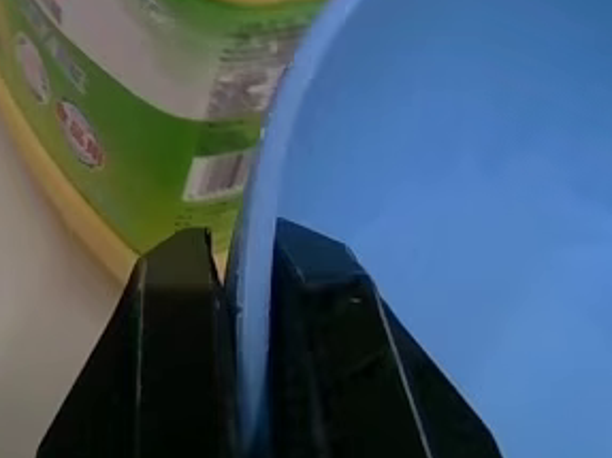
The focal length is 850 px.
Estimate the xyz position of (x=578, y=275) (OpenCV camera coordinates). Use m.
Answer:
(0.045, 0.008, 0.148)

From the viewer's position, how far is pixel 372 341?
0.072m

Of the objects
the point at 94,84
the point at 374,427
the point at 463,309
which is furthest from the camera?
the point at 94,84

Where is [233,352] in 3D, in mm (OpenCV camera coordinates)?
(-6, 11, 72)

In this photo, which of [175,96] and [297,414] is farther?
[175,96]

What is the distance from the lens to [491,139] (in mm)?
139

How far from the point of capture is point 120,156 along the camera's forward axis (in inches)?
7.91

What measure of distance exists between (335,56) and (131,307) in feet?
0.137

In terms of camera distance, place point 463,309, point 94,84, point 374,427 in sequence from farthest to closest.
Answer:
1. point 94,84
2. point 463,309
3. point 374,427

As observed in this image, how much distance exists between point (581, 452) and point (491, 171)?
0.046 metres

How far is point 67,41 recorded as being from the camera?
0.619ft

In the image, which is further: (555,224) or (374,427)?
(555,224)

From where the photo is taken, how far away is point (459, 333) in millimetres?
136

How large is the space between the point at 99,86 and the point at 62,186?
5.5 cm

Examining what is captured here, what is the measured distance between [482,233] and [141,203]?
0.098 metres

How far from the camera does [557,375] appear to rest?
0.142 metres

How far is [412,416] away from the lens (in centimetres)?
6.8

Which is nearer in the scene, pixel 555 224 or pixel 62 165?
pixel 555 224

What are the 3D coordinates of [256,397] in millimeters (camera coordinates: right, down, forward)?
(-4, 14, 73)

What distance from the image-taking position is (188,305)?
72mm

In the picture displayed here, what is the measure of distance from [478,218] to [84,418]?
8.9 cm

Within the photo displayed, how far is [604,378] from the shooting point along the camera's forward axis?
145mm

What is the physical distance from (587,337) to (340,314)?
0.278ft
